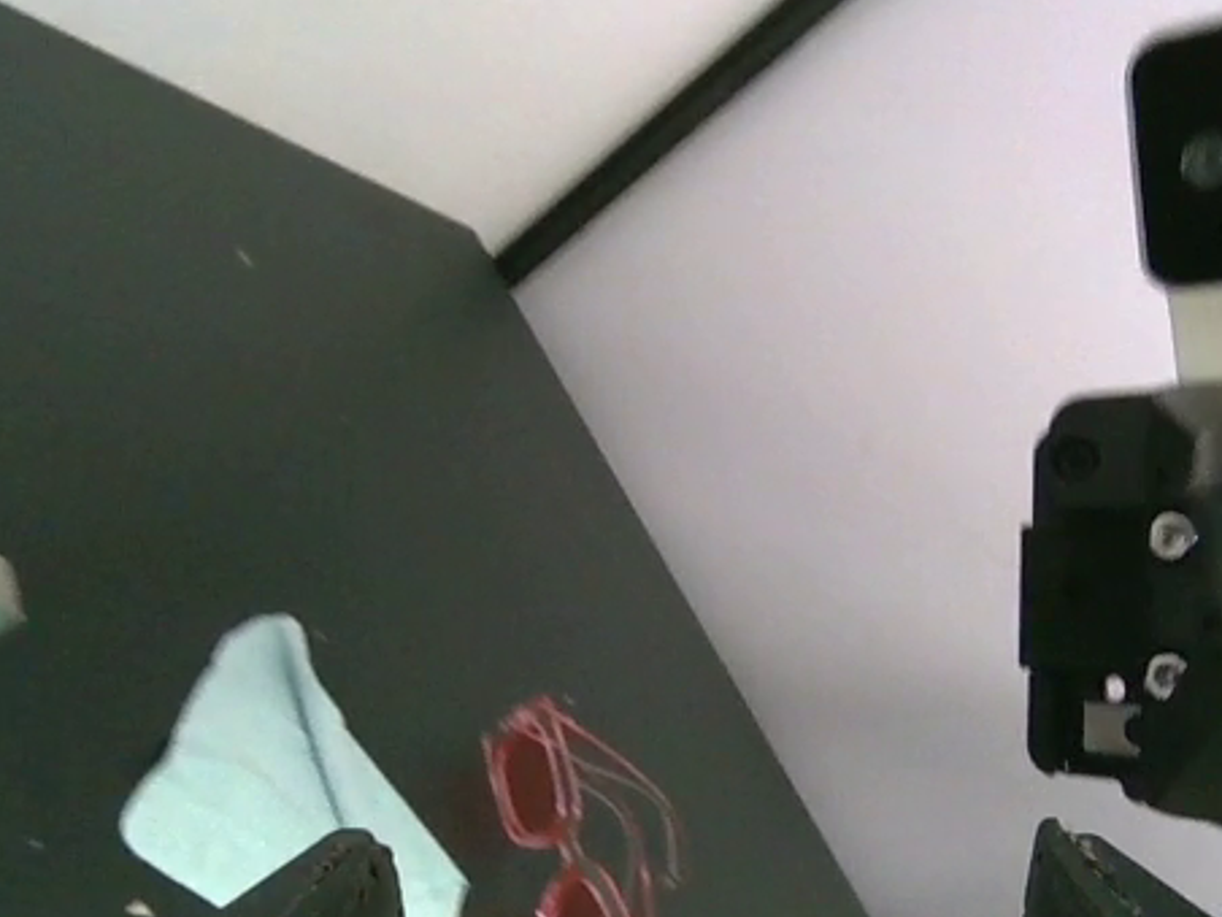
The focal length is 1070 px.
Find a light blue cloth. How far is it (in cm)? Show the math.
Position in the image: (266, 772)
Edges: (182, 717), (464, 894)
Apparent size = √((464 − 182)² + (894 − 717)²) = 333 px
Actual size ≈ 13.4 cm
Depth = focal length × actual size / apparent size = 1070 × 13.4 / 333 = 43.1 cm
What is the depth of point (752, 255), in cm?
87.8
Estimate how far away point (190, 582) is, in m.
0.42
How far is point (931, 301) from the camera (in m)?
0.81
